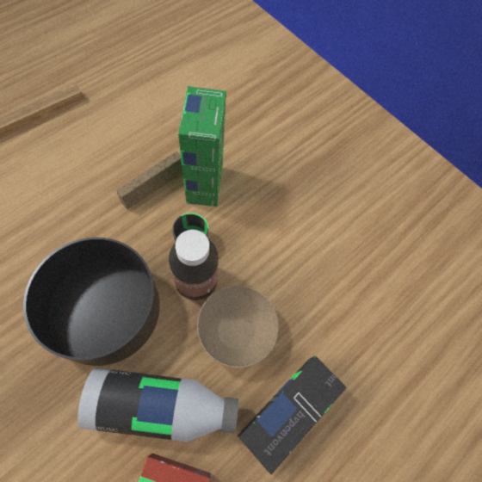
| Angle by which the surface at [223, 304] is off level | 49 deg |
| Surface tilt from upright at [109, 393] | 79 deg |
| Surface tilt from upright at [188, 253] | 90 deg |
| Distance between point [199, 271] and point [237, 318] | 4 inches |
